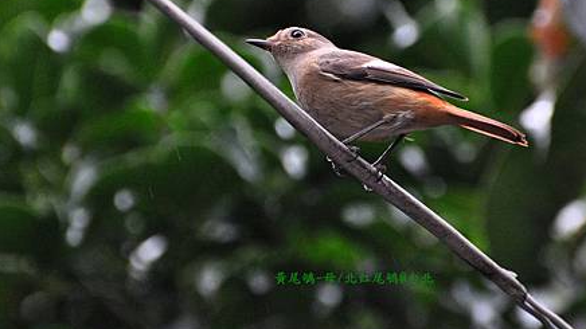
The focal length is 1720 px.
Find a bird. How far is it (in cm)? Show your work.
Location: (370, 94)
Edge pixels: (246, 40), (526, 145)
Size in the image = √((526 − 246)² + (145 − 40)²) = 299 px
Actual size ≈ 14.0 cm
Distance from the camera = focal length × actual size / size in the image = 1720 × 14.0 / 299 = 80.5 cm
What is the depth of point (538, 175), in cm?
113.9
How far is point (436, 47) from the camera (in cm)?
105.1
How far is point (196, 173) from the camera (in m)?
1.129
